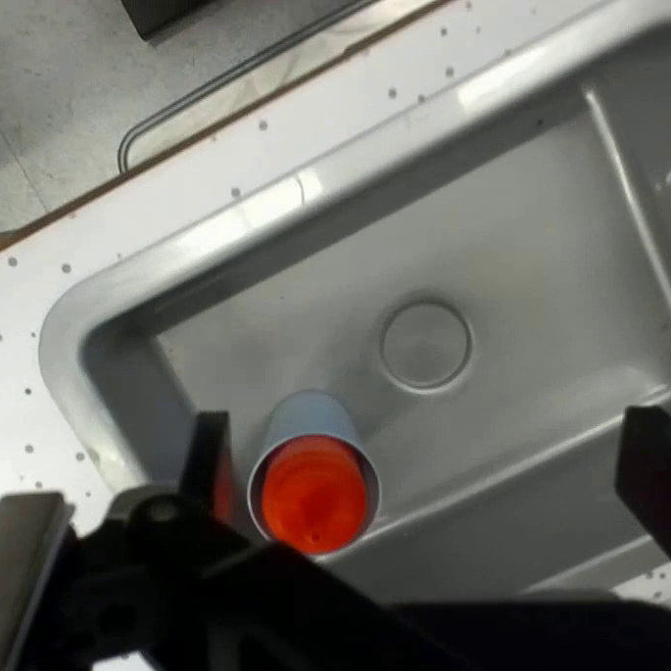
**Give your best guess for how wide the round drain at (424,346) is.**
about 0.039m

